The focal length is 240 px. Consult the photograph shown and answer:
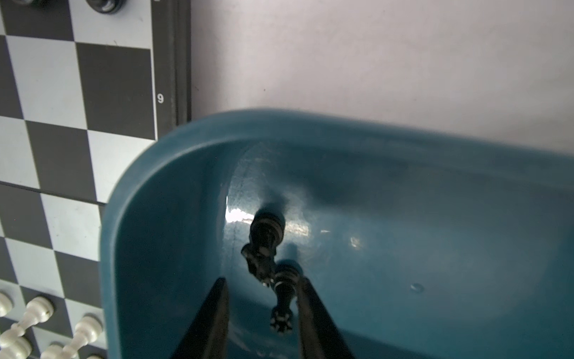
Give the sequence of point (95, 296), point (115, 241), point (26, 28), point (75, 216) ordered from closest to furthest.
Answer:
point (115, 241) < point (26, 28) < point (75, 216) < point (95, 296)

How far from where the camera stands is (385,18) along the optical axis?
9.3cm

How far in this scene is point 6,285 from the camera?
14.7 cm

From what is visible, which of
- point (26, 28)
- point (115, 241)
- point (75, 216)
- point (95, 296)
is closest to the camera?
point (115, 241)

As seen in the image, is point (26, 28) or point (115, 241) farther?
point (26, 28)

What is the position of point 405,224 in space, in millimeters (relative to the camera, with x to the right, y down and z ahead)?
(55, 19, 122)

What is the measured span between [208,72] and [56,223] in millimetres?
118

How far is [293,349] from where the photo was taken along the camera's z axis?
0.16 metres

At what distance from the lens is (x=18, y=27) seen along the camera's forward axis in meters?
0.08

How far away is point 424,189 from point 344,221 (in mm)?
37

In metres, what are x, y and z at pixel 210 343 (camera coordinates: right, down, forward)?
(-0.021, 0.041, 0.067)

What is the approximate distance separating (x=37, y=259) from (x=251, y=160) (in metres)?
0.15

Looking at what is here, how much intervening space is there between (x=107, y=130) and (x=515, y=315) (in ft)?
0.69

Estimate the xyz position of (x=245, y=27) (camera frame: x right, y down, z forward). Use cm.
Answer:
(-1.8, -6.2, 9.7)

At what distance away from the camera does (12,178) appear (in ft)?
0.37

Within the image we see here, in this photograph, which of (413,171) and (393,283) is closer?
(413,171)

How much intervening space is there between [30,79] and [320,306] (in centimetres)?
15.1

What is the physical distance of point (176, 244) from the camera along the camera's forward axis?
0.320ft

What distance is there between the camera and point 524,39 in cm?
9.3

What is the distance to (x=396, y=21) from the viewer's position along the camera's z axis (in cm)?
9.3

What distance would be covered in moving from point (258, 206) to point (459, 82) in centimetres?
10.0

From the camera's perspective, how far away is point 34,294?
146 millimetres

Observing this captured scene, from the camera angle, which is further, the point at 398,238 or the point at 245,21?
the point at 398,238
